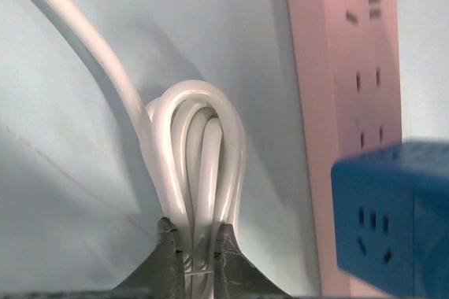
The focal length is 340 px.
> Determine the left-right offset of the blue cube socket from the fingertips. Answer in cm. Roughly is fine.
Right: 8cm.
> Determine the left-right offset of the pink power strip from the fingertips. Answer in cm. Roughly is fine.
Right: 6cm.
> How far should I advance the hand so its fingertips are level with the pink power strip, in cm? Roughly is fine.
7cm.
